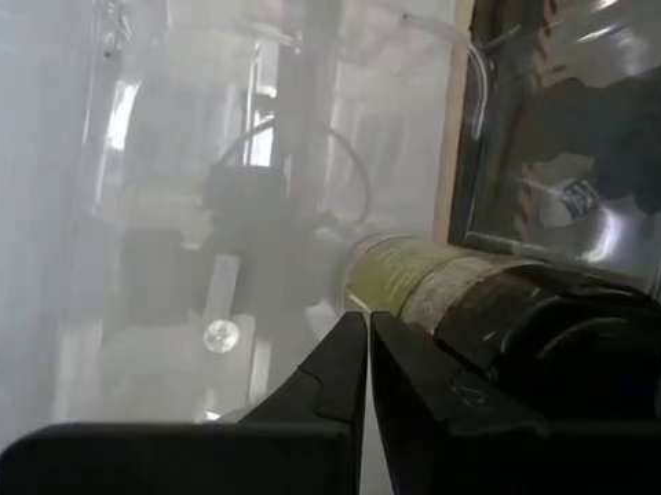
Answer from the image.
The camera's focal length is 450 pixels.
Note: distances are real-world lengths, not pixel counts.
**Determine the distance from pixel (366, 283) to pixel (271, 289). Round it.**
5 cm

**Say the depth of pixel (489, 305). Round it.**
9 cm

**Find out if pixel (271, 289) is farther than 8.6 cm from the camera
Answer yes or no.**
yes

**Camera-to-pixel (376, 96) range? Round it.**
17 cm

**what is distance of pixel (97, 211) to the camera
Round it.**
16 cm

**Between pixel (376, 96) and pixel (97, 211), what's the distance? Round it.**
11 cm

**pixel (366, 283) further from lens than pixel (474, 392)
Answer yes or no.**
yes

**Report the depth value at pixel (81, 204). Round it.**
16 cm

